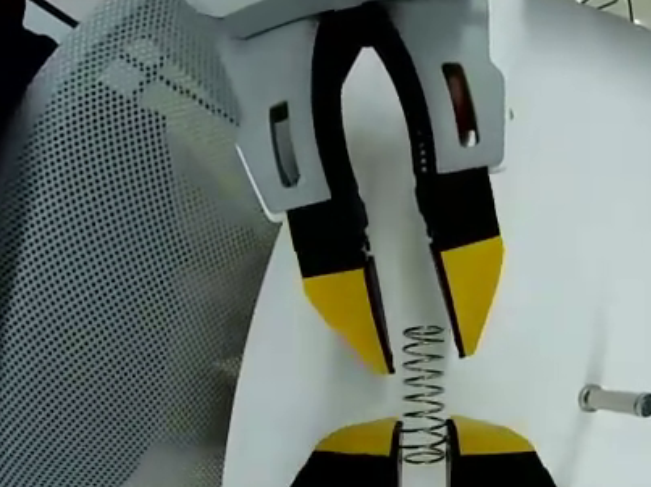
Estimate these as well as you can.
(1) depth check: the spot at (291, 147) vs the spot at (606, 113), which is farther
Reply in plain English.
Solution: Of the spot at (291, 147) and the spot at (606, 113), the one with the larger depth is the spot at (606, 113).
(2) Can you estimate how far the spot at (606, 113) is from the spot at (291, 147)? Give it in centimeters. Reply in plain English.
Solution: distance from the spot at (291, 147) to the spot at (606, 113) is roughly 25.4 centimeters
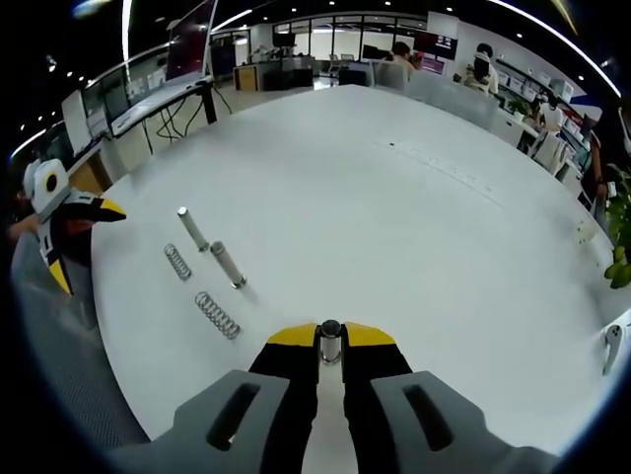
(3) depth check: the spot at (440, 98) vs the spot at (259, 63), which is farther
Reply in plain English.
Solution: Of the spot at (440, 98) and the spot at (259, 63), the one with the larger depth is the spot at (259, 63).
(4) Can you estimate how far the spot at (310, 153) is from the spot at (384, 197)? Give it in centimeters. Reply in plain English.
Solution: distance from the spot at (384, 197) to the spot at (310, 153) is roughly 15.7 centimeters
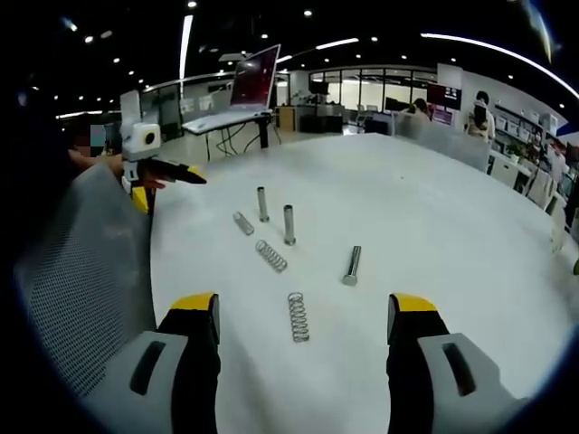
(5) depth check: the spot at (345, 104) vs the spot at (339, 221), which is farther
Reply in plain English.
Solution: Of the spot at (345, 104) and the spot at (339, 221), the one with the larger depth is the spot at (345, 104).
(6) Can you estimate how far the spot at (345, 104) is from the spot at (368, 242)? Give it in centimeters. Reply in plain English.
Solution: distance from the spot at (368, 242) to the spot at (345, 104) is roughly 614.8 centimeters
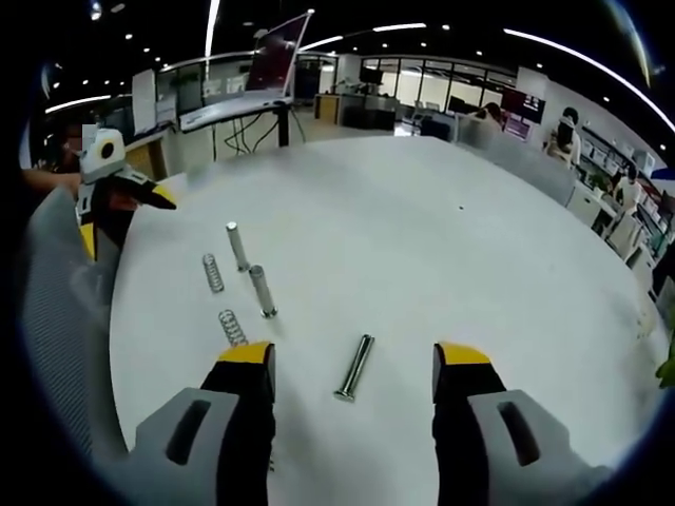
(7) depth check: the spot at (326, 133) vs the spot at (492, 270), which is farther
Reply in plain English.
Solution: Of the spot at (326, 133) and the spot at (492, 270), the one with the larger depth is the spot at (326, 133).
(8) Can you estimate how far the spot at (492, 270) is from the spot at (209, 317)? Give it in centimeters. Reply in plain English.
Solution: distance from the spot at (209, 317) to the spot at (492, 270) is roughly 34.3 centimeters
